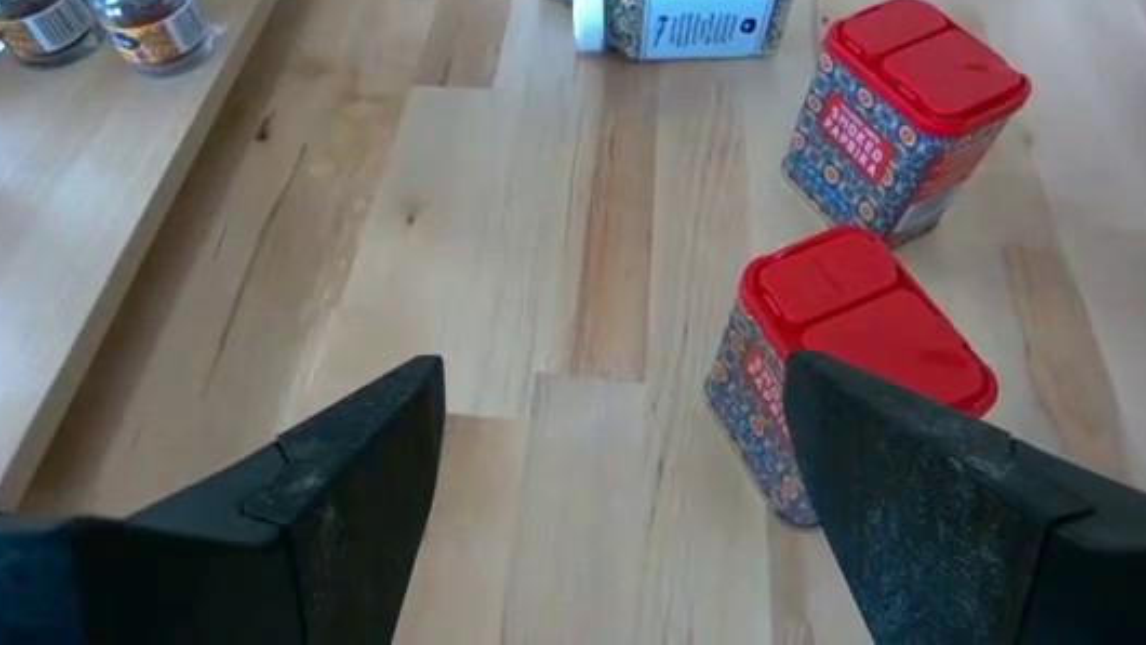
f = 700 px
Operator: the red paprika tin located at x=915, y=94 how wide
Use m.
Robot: The span of the red paprika tin located at x=915, y=94 from edge to edge is 0.072 m.
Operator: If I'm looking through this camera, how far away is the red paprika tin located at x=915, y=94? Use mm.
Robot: The red paprika tin located at x=915, y=94 is at a depth of 247 mm.
